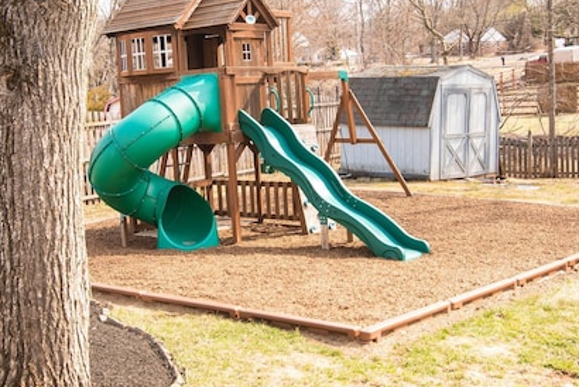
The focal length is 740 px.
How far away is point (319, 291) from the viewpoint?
8729mm

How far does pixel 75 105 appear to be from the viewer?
15.3ft

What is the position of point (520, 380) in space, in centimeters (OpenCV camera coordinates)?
(187, 151, 607)

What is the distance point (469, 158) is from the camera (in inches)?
795

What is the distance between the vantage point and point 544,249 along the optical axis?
10574 mm

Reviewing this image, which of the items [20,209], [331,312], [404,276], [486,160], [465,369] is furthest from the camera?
[486,160]

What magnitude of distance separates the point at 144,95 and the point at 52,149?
891cm

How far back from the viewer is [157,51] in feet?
42.1

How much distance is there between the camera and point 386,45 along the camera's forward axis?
45.0 meters

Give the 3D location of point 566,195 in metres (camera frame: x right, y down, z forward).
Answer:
(6.16, 0.04, 16.48)

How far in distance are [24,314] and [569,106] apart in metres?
36.3

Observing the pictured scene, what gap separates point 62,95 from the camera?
4.56m

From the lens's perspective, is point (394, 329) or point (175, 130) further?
point (175, 130)

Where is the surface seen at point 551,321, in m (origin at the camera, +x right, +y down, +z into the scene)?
(2.67, 1.30, 7.60)

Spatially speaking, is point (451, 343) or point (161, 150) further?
point (161, 150)

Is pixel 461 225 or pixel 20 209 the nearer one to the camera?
pixel 20 209

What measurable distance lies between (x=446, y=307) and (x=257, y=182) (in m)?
6.00

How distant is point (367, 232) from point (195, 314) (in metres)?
3.22

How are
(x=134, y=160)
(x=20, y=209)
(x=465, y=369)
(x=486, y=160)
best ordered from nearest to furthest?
(x=20, y=209)
(x=465, y=369)
(x=134, y=160)
(x=486, y=160)

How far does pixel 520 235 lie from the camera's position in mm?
11555

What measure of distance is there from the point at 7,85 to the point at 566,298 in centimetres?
648

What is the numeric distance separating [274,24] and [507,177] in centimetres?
1029

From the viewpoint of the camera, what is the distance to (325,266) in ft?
33.0
